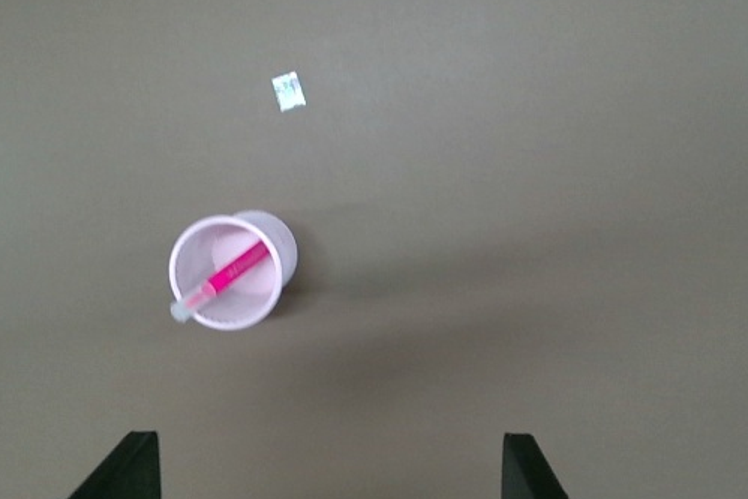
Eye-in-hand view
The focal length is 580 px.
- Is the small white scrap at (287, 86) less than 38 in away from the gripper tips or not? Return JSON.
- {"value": true}
